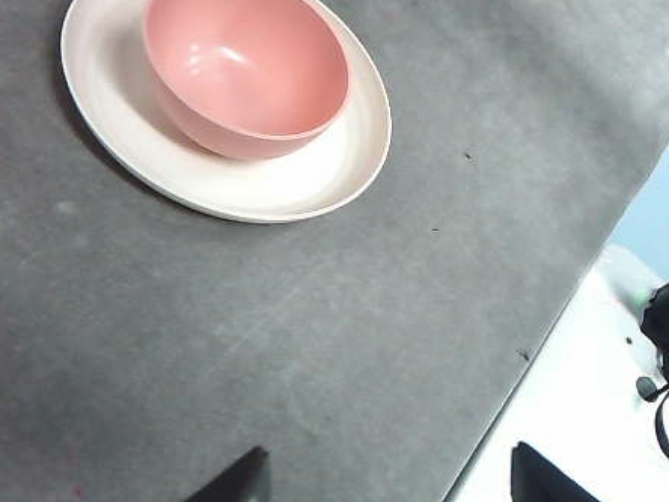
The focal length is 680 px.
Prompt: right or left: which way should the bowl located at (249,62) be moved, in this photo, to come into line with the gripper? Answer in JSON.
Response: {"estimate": "right"}

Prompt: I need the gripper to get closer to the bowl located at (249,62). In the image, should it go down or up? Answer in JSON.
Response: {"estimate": "up"}

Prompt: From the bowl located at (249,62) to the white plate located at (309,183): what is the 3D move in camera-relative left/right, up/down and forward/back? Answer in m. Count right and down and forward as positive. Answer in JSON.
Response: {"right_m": 0.040, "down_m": 0.081, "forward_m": -0.008}

